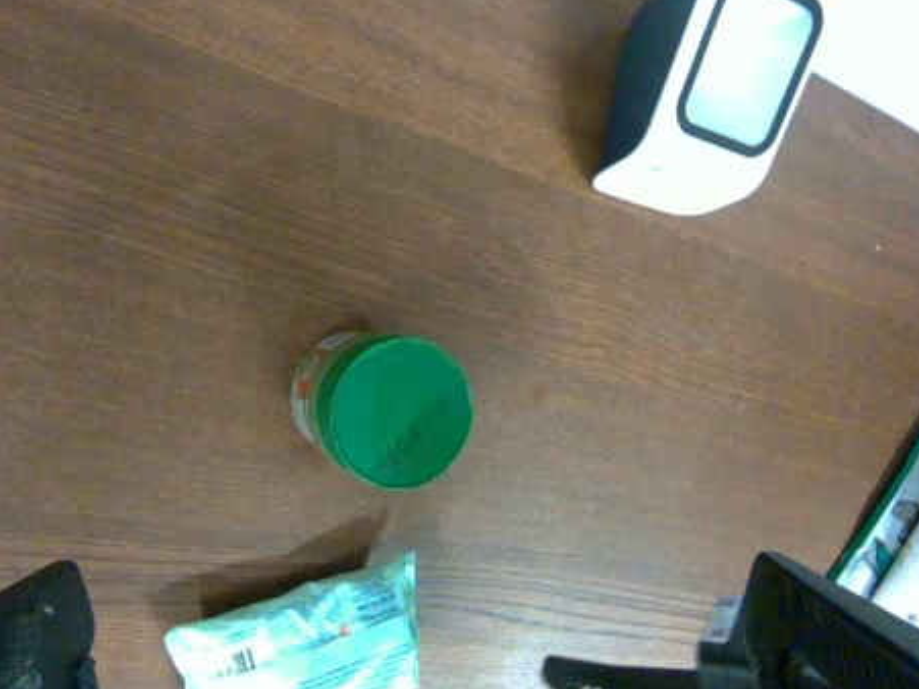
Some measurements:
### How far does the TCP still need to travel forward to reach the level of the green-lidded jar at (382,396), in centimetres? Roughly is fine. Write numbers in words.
seventeen centimetres

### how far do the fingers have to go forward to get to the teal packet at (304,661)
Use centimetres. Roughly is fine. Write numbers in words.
sixteen centimetres

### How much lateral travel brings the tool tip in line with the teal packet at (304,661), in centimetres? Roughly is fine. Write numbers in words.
left six centimetres

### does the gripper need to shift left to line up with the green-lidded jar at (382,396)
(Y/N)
Y

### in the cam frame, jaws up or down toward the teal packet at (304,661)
down

